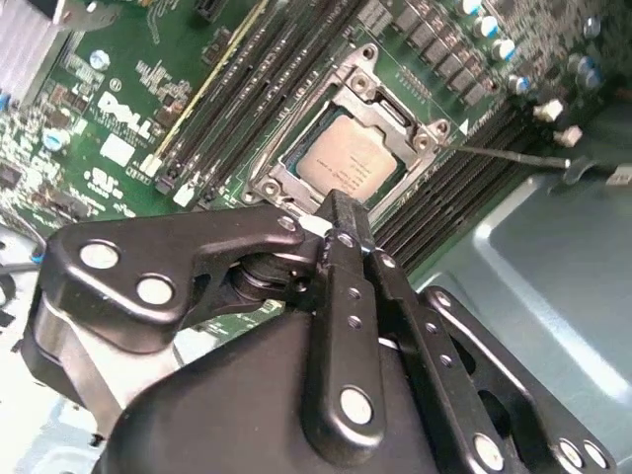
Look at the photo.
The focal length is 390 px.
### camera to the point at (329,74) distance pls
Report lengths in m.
The point at (329,74) is at a depth of 0.192 m.

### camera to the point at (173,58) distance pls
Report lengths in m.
The point at (173,58) is at a depth of 0.183 m.

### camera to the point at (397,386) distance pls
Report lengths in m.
The point at (397,386) is at a depth of 0.080 m.

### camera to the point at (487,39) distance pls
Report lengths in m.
The point at (487,39) is at a depth of 0.193 m.

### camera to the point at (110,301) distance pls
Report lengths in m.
The point at (110,301) is at a depth of 0.062 m.

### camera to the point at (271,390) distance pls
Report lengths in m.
The point at (271,390) is at a depth of 0.065 m.

